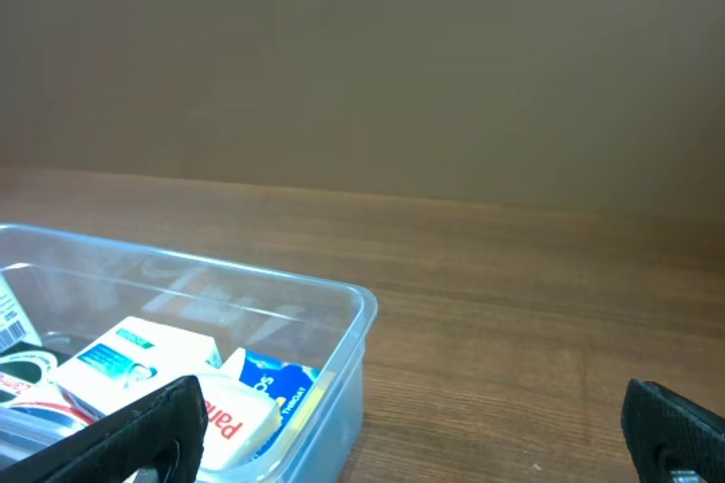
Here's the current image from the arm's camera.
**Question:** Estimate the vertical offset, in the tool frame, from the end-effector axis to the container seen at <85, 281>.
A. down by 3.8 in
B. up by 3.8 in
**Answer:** A

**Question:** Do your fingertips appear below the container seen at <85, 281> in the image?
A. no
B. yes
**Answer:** B

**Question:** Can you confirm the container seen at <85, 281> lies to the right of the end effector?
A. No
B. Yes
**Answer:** A

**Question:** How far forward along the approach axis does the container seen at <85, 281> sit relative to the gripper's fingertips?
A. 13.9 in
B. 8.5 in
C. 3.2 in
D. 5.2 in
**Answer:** B

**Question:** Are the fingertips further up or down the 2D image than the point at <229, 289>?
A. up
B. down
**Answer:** B

